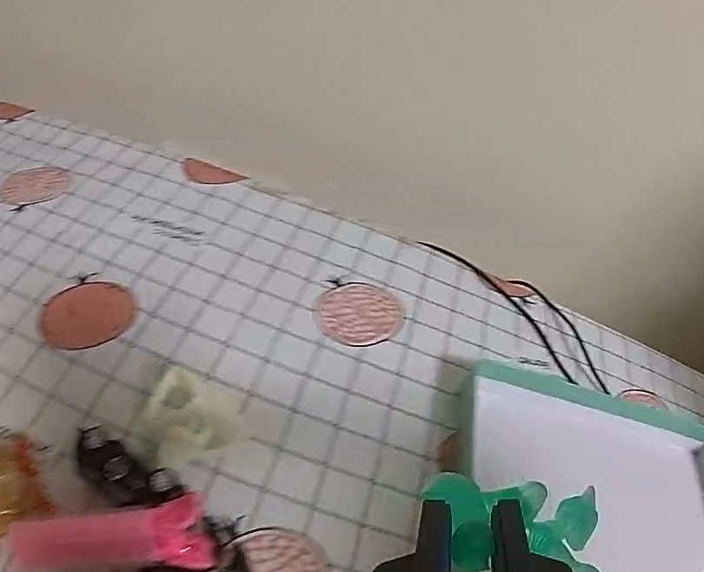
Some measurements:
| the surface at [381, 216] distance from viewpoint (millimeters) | 559 |
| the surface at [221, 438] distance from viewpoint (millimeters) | 268 |
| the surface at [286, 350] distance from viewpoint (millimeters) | 358 |
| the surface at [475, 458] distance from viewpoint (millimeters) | 321 |
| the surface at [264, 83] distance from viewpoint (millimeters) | 507 |
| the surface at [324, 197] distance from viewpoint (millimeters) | 560 |
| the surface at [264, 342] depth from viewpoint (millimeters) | 358 |
